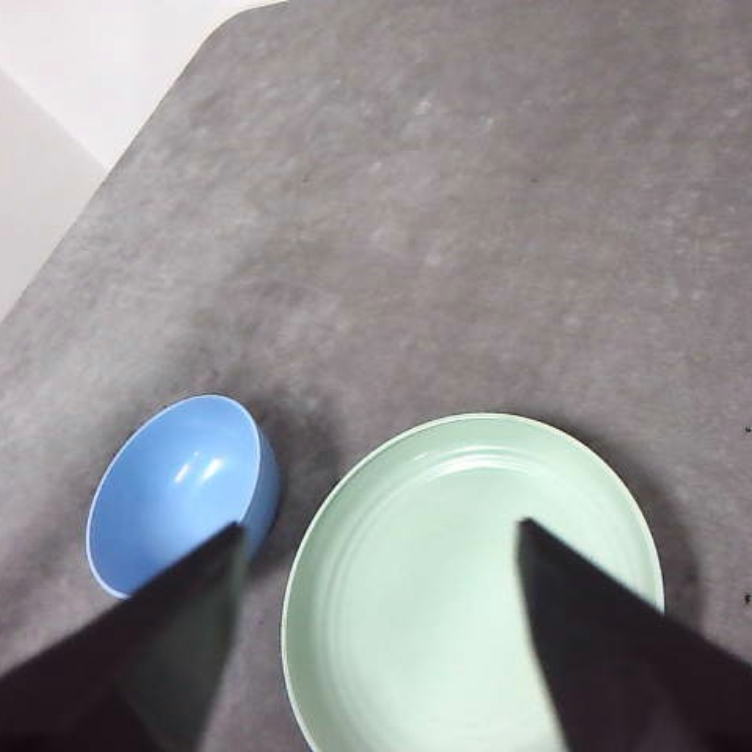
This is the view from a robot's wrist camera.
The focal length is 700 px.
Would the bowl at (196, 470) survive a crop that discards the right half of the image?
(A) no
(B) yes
B

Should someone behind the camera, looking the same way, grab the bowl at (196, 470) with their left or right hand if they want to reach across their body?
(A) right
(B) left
A

